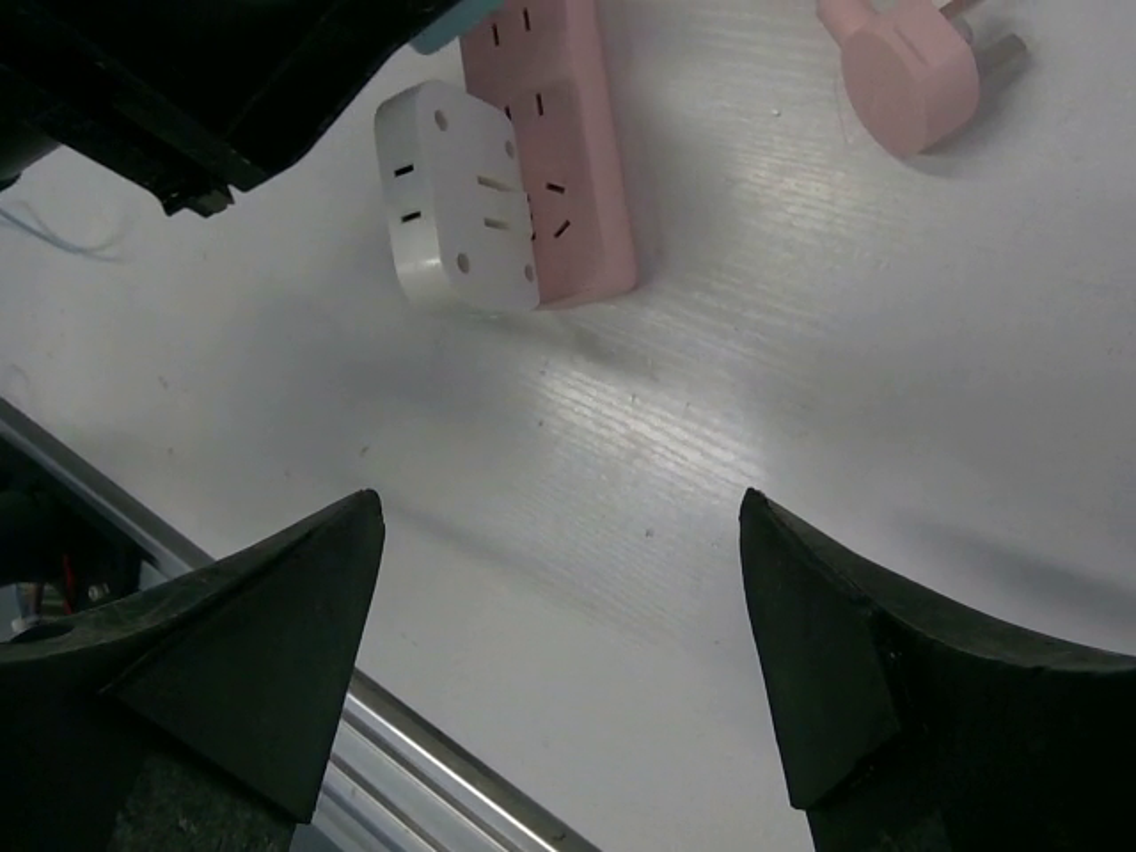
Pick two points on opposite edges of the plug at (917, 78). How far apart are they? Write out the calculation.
True span ~ 3.7 cm
Endpoints: (844, 78), (980, 78)
Span in the image = 980 - 844 = 136 px
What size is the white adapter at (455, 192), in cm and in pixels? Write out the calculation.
True span ~ 6.4 cm
Endpoints: (439, 82), (472, 307)
Span in the image = sqrt((472 - 439)**2 + (307 - 82)**2) = 227 px
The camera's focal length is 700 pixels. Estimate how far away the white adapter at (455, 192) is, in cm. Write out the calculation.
Depth = focal length * true span / span in the image = 700 * 6.4 / 227 = 19.7 cm
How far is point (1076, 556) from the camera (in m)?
0.19
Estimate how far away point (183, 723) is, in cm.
7.7
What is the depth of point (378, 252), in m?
0.31
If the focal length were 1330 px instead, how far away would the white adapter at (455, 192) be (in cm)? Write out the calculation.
Depth = focal length * true span / span in the image = 1330 * 6.4 / 227 = 37.5 cm
